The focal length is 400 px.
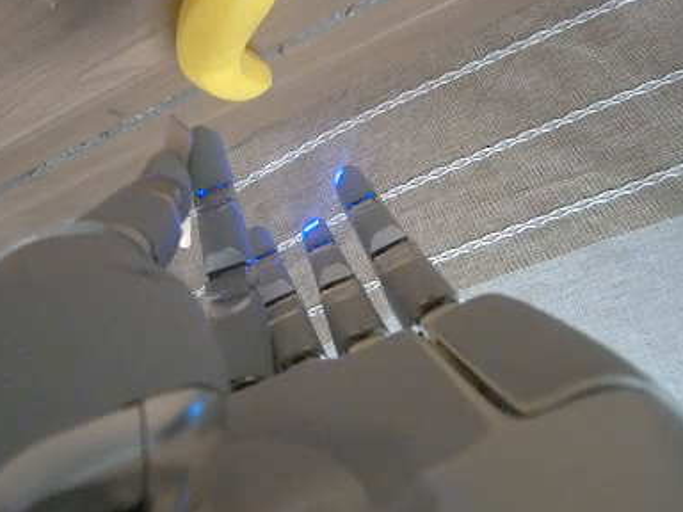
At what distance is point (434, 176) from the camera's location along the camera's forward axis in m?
0.567

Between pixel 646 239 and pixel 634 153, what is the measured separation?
0.334 feet

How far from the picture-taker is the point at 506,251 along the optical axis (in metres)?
0.575

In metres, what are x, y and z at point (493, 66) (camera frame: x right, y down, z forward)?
(0.192, -0.225, 0.549)

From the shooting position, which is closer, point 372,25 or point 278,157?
point 372,25

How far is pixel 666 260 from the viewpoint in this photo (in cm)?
56.9

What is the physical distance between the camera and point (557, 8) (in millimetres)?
541

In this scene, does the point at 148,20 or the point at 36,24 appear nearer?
the point at 36,24

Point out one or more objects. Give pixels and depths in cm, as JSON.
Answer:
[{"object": "banana", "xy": [228, 13], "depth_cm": 18.5}]

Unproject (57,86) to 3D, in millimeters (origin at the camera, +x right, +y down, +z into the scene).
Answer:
(-169, -93, 219)

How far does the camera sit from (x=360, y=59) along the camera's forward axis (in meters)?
0.451

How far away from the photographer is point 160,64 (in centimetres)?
25.3

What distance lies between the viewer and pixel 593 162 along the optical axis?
55.7 cm

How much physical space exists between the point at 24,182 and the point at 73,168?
0.149 feet

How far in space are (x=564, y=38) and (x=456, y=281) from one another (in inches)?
12.25

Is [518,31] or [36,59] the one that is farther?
[518,31]

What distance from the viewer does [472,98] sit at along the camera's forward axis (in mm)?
554

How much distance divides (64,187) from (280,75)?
270 millimetres
